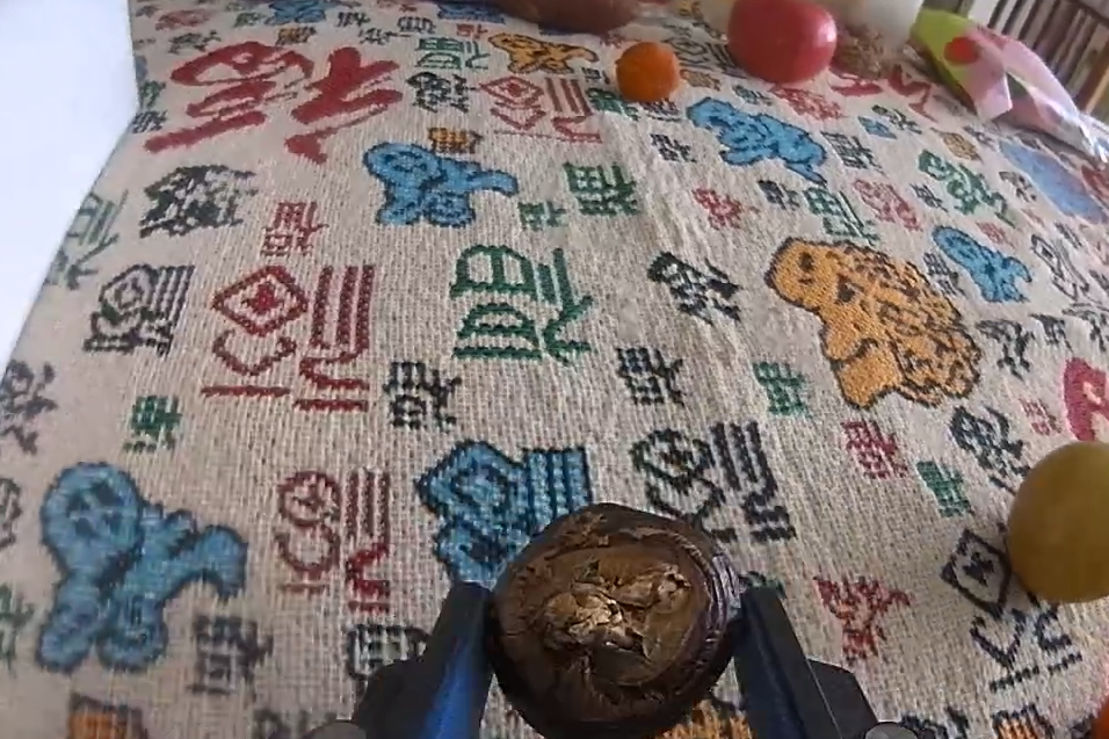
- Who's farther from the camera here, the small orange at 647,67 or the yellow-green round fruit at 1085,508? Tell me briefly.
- The small orange sits farther back.
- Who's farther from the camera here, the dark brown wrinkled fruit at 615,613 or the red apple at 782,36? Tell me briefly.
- The red apple sits farther back.
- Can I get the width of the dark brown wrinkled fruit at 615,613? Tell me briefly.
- About 1.6 in, judging by the image.
